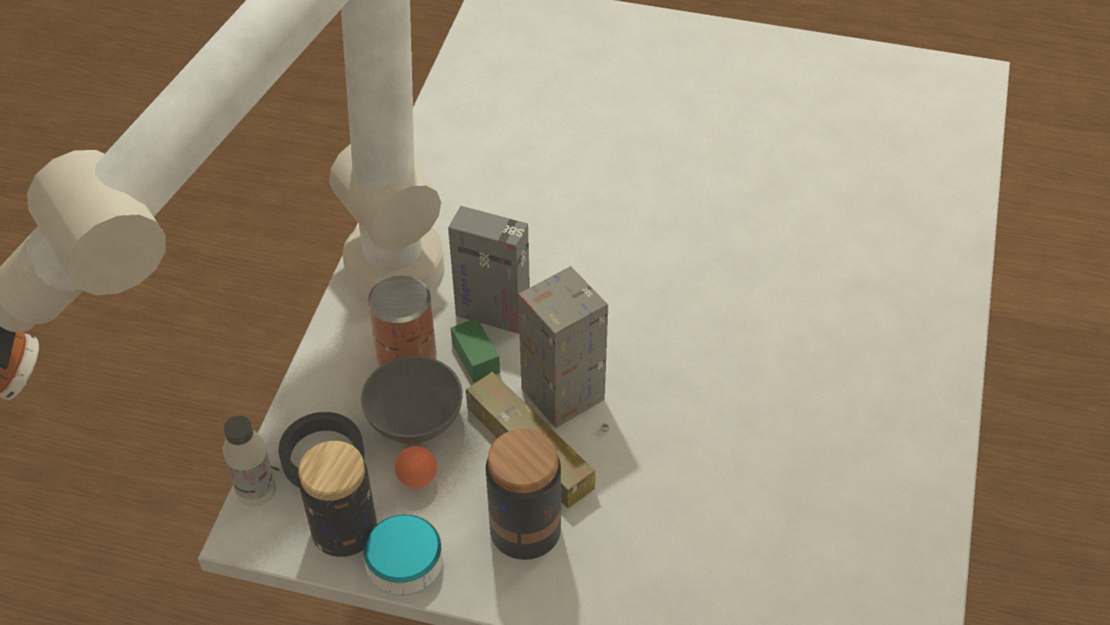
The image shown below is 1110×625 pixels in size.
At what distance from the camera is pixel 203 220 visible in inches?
117.15

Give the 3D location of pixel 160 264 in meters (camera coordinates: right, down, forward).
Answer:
(-0.793, -0.097, 2.898)

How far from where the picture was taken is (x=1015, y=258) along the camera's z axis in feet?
9.51

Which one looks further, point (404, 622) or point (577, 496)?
point (404, 622)

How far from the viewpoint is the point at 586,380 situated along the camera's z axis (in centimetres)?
167.6

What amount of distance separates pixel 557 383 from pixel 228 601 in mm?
1024

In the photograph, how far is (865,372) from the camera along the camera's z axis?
5.765 ft

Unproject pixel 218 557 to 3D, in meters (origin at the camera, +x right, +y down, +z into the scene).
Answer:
(-0.373, 0.271, 1.594)

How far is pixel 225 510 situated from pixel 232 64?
522 mm

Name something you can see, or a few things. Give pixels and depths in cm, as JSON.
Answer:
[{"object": "bowl", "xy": [412, 398], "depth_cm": 172.9}]

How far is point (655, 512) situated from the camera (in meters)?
1.63

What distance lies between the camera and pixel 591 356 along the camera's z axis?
1.65m

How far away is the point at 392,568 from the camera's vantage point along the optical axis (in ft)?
5.07

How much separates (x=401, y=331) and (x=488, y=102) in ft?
1.69

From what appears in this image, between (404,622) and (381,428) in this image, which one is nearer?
(381,428)

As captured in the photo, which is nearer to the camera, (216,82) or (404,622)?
(216,82)

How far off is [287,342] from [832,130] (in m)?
1.20

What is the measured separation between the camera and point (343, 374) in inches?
69.23
